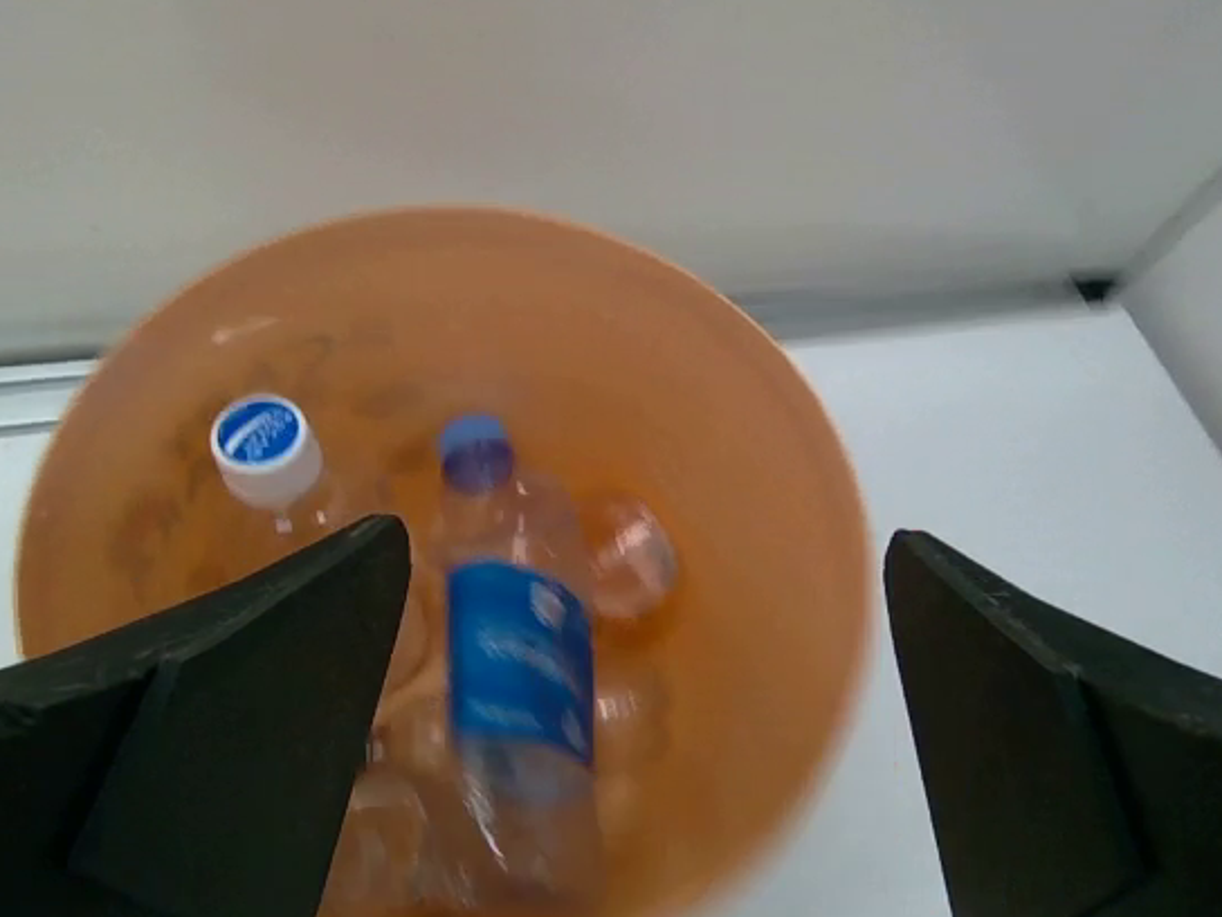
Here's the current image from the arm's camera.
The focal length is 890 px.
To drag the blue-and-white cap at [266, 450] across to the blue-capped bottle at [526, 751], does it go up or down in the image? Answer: down
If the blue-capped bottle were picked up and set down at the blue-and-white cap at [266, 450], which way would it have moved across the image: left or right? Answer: left
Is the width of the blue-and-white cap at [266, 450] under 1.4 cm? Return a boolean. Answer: false
